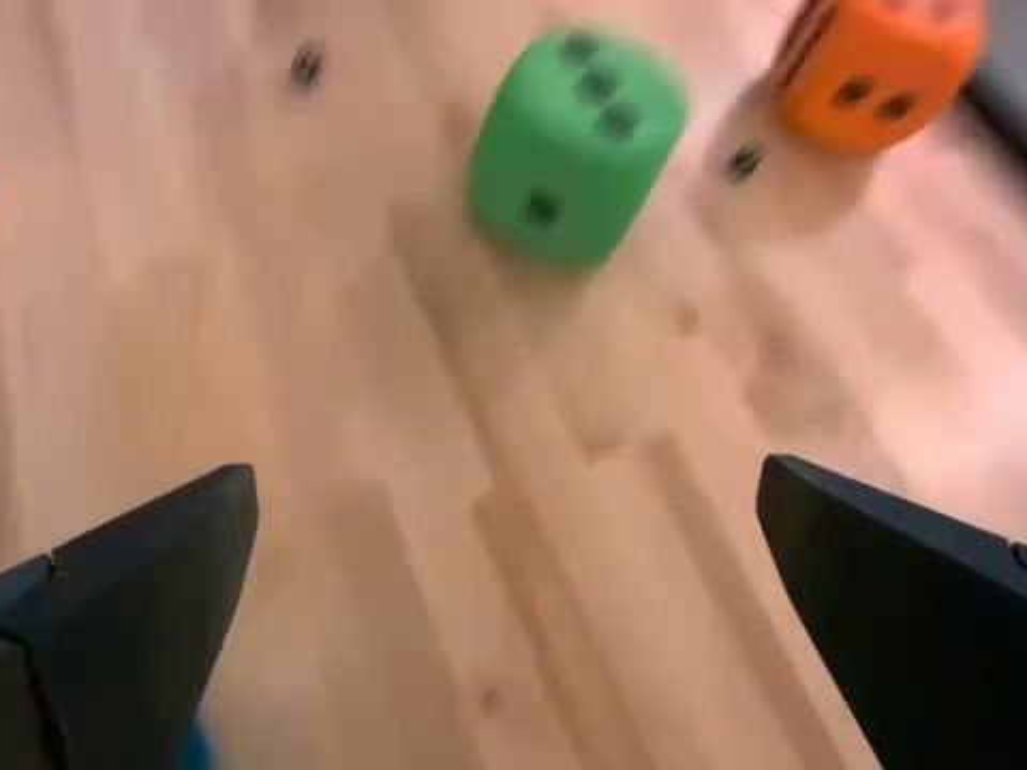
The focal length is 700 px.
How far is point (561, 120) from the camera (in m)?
0.287
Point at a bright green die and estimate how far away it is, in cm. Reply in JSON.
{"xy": [583, 127], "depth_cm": 28.7}
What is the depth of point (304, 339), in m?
0.314
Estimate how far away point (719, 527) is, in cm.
30.3
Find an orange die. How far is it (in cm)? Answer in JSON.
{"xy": [878, 56], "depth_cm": 36.8}
